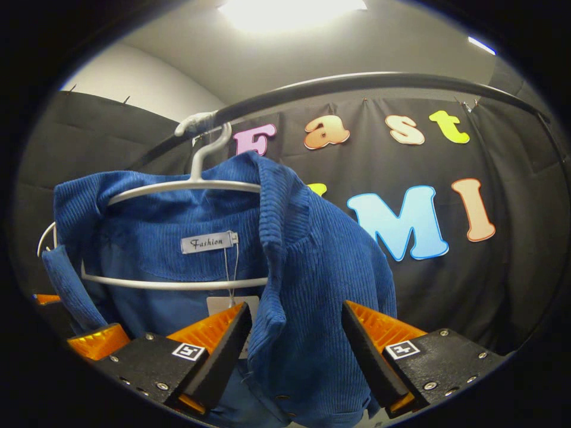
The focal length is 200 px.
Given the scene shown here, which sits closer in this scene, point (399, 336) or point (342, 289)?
point (399, 336)

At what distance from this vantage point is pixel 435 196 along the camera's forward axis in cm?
57.0

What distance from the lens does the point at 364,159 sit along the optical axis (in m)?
0.735

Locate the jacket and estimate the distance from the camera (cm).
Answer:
(306, 267), 14.8 cm

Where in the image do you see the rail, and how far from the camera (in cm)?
[366, 79], 10.7 cm

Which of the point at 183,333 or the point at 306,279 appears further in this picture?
the point at 306,279

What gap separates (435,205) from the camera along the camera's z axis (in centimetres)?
56.0

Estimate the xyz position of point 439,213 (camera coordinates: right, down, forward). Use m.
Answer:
(0.575, -0.008, 0.546)

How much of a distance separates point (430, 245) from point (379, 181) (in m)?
0.343

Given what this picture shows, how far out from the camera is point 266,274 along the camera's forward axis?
6.50 inches

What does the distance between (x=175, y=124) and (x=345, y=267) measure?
1.506 m

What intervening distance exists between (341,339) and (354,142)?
0.861 m

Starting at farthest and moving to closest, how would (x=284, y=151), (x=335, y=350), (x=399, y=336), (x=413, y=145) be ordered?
1. (x=284, y=151)
2. (x=413, y=145)
3. (x=335, y=350)
4. (x=399, y=336)

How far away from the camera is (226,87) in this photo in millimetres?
1777

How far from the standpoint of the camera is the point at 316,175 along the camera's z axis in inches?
31.31

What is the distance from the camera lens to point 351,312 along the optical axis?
11.3cm

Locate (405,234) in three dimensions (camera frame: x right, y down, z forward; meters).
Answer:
(0.423, 0.081, 0.579)

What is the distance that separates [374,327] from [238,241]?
134 millimetres

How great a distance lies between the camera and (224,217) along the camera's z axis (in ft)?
0.575
